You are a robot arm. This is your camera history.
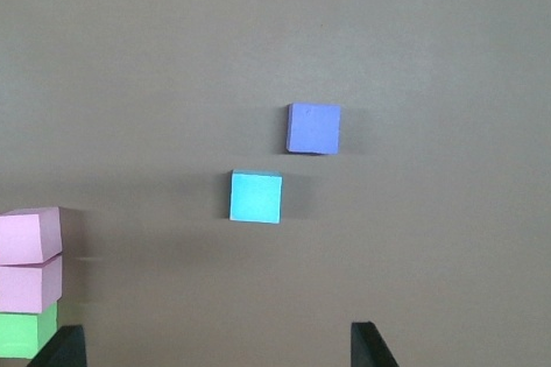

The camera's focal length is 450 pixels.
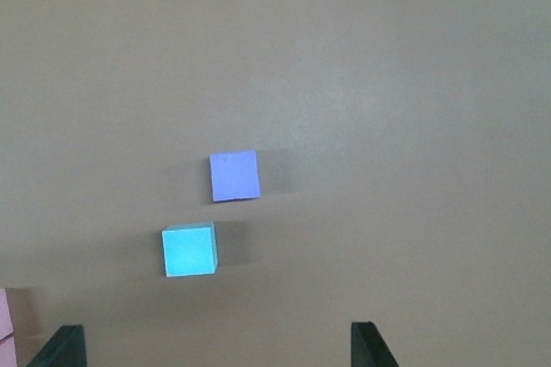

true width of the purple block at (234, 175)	5.8 cm
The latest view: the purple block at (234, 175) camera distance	56.4 cm
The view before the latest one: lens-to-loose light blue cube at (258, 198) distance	55.6 cm
